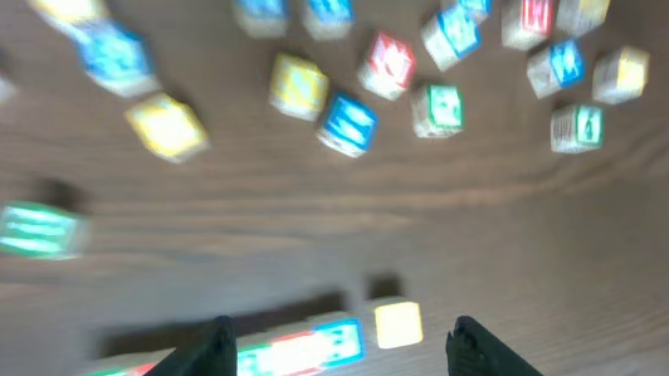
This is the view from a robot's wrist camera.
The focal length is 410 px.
**How far forward until the jaws are level with the green-lettered cube located at (39, 232) (centimetres)?**
Approx. 14.6 centimeters.

**How far forward until the jaws are level with the yellowish cube located at (162, 118) (centimetres)?**
Approx. 20.0 centimeters.

**How far sideways must you move the gripper to be aligned with the yellowish cube located at (162, 118) (centimetres)?**
Left by 12.0 centimeters.

